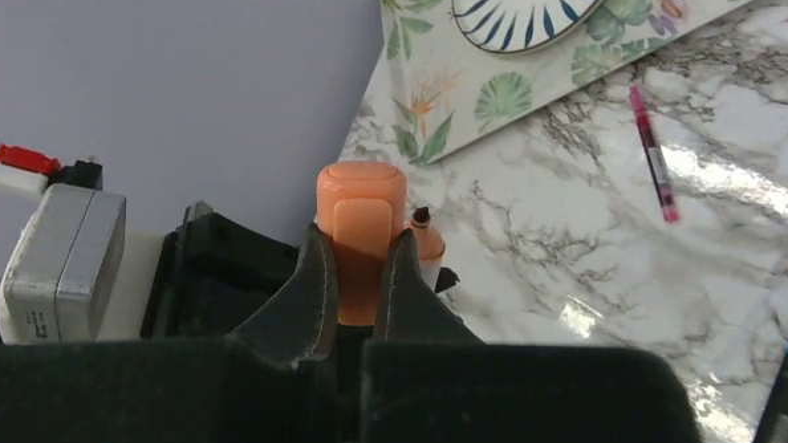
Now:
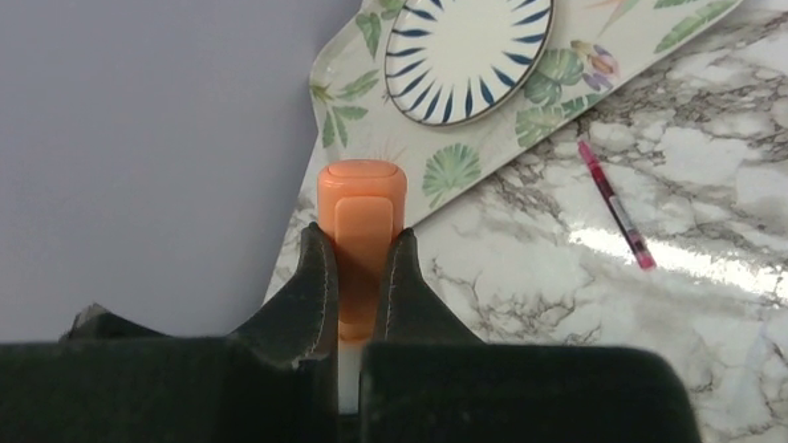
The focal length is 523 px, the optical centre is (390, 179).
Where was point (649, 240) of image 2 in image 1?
[679, 196]
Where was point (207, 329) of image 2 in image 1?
[273, 215]
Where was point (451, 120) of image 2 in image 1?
[510, 48]
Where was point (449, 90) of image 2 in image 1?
[512, 16]
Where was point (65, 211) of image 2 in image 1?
[153, 104]
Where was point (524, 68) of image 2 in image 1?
[590, 1]
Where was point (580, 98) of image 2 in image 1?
[641, 41]
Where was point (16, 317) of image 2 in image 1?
[116, 190]
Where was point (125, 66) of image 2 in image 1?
out of view
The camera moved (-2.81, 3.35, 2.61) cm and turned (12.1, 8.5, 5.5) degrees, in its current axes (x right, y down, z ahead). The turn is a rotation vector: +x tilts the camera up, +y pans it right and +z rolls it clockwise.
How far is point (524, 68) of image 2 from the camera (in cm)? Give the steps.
In image 1: (590, 1)
Lens distortion: small
Without the rotation = (590, 1) rotated by (-12.1, -8.5, -5.5) degrees = (487, 109)
Shift in y = 109 - 68 = 41 px
Pixels from centre = 109 - 179 = -70 px
Depth = (focal length * move down - pixels from centre * move ahead) / shift = (523 * 3.35 - (-70) * 2.61) / 41 = (1752.05 - (-182.7)) / 41 = 1934.75 / 41 = 47.2 cm
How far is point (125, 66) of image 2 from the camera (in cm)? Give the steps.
In image 1: out of view, so can't triangulate
Depth by eye ≈ 54.5 cm
